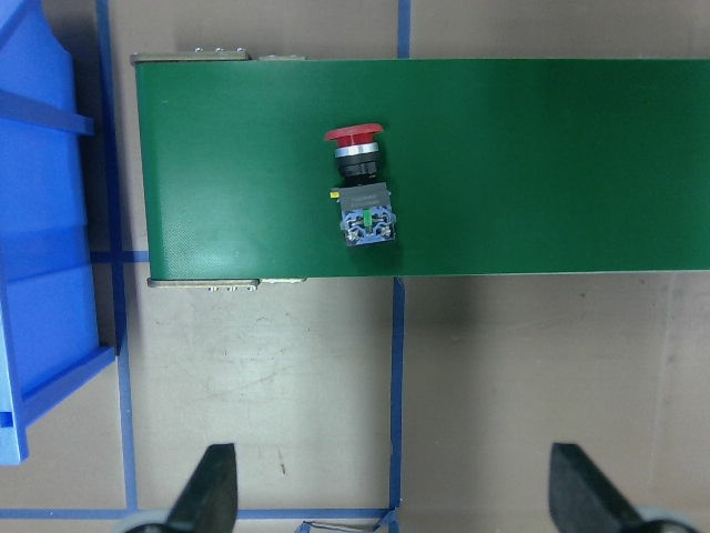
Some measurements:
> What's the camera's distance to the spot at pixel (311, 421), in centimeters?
Depth: 46.1 centimeters.
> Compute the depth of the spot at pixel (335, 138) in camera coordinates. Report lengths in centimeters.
Around 35.7 centimeters.
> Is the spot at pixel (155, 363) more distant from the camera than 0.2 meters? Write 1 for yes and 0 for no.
1
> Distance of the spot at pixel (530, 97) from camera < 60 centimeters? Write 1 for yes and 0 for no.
1
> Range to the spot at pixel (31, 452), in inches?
18.1 inches, roughly.
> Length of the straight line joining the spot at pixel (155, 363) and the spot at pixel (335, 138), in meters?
Best guess: 0.254 meters.
